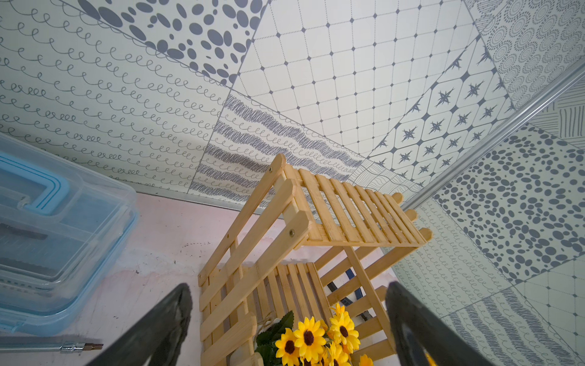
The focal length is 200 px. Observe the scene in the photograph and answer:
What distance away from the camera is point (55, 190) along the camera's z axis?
239mm

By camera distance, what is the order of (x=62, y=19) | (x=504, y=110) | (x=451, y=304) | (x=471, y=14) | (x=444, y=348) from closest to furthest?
(x=444, y=348), (x=62, y=19), (x=471, y=14), (x=504, y=110), (x=451, y=304)

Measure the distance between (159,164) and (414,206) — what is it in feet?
2.921

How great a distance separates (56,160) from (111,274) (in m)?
0.170

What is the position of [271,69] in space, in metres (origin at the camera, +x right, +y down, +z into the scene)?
(-0.032, -0.186, 0.374)

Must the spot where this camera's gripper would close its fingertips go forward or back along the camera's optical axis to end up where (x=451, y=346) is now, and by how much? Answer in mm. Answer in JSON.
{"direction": "back", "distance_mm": 34}

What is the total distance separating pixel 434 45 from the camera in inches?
16.77

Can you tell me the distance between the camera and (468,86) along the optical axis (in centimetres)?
52.3

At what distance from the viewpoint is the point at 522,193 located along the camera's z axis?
0.604m

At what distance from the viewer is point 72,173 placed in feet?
0.852

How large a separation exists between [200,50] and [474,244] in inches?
35.79

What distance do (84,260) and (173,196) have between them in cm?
24.6

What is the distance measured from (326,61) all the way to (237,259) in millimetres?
358

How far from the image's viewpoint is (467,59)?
18.45 inches

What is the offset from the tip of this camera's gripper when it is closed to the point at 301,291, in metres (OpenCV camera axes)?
(0.028, 0.187, 0.367)

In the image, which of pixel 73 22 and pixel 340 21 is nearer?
pixel 73 22

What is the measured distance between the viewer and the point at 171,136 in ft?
1.336

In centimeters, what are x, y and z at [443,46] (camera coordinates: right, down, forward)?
(32.9, -26.0, 43.3)

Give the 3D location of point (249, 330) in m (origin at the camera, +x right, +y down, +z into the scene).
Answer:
(-0.042, 0.152, 0.219)

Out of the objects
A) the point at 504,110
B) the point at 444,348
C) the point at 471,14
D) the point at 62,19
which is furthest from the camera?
the point at 504,110

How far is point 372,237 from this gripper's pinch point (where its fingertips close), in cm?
18.8

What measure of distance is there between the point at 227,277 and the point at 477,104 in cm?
75.6

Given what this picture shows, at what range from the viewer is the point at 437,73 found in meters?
0.473

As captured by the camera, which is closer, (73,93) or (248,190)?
(73,93)

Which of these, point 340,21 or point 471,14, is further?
point 471,14

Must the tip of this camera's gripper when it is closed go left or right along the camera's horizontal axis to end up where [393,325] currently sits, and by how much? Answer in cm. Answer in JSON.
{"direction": "right", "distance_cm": 4.6}

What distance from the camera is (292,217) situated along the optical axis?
20.0cm
